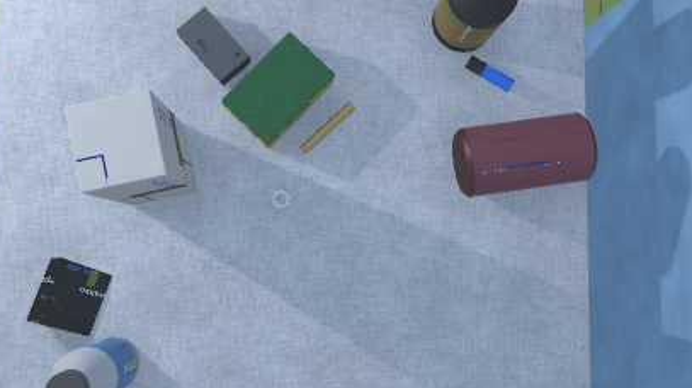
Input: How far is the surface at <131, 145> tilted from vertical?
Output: Roughly 90 degrees
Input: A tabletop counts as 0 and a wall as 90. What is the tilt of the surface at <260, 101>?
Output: Roughly 0 degrees
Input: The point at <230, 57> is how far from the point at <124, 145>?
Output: Roughly 189 millimetres
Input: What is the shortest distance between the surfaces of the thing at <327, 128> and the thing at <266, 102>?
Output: Roughly 20 millimetres
